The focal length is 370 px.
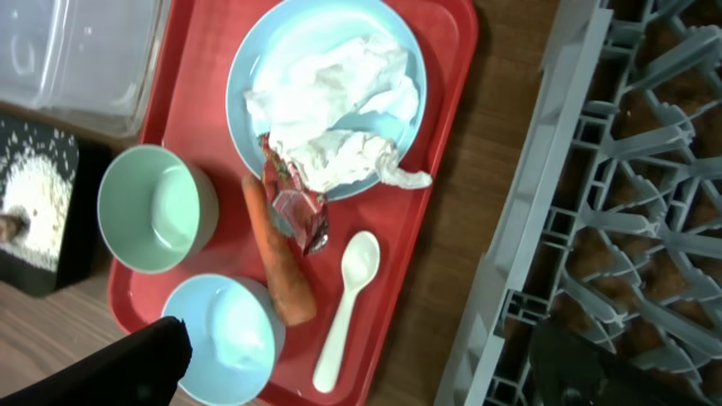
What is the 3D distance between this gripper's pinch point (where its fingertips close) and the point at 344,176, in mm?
200

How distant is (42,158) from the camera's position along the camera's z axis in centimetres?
43.5

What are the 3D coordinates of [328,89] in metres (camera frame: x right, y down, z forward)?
(-0.022, -0.089, 0.289)

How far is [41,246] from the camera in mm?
437

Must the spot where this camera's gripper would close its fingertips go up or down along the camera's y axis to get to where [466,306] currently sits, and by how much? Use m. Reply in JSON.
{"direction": "down", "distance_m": 0.053}

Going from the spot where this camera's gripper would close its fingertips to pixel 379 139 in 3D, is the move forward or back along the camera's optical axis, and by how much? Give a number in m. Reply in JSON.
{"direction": "forward", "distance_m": 0.186}

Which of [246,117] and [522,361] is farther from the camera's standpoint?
[246,117]

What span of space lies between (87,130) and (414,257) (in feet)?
1.284

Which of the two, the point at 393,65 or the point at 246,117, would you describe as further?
the point at 246,117

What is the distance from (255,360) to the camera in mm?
360

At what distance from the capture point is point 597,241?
0.277 metres

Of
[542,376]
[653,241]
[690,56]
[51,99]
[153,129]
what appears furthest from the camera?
[153,129]

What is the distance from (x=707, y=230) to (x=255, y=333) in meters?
0.381

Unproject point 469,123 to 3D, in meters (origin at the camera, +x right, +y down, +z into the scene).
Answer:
(0.095, -0.066, 0.308)

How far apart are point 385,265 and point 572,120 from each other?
187 mm

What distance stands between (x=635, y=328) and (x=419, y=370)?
172 mm

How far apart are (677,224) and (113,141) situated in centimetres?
52.8

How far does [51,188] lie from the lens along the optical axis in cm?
43.0

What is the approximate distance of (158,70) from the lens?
37.2 cm

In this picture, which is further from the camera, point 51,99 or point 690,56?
point 51,99

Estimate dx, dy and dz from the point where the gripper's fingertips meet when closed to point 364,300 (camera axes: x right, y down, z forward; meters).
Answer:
(0.007, 0.054, 0.236)

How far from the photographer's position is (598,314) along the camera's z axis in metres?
0.213

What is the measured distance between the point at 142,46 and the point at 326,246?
28.7cm

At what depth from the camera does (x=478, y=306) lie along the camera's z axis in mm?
259

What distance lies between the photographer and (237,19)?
1.186 ft

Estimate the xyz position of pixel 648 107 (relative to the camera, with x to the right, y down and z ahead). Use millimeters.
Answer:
(217, -71, 270)

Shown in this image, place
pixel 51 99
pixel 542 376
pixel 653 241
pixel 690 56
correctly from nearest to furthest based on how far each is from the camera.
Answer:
pixel 542 376
pixel 690 56
pixel 653 241
pixel 51 99
